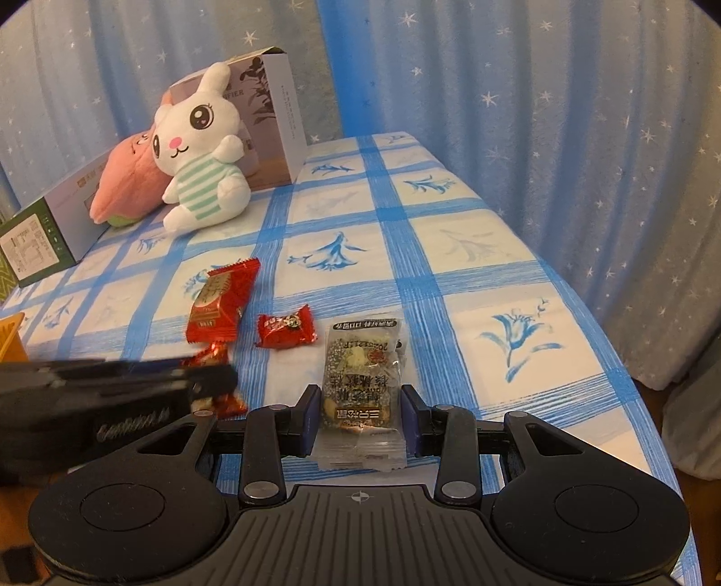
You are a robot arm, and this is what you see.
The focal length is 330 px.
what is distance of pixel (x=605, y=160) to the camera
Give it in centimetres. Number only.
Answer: 49.5
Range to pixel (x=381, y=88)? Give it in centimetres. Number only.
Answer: 51.4
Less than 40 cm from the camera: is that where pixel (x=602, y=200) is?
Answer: no
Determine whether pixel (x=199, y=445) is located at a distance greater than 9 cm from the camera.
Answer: no
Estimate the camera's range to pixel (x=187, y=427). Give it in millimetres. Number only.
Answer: 80
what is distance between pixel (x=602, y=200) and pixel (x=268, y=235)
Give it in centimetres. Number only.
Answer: 67.9
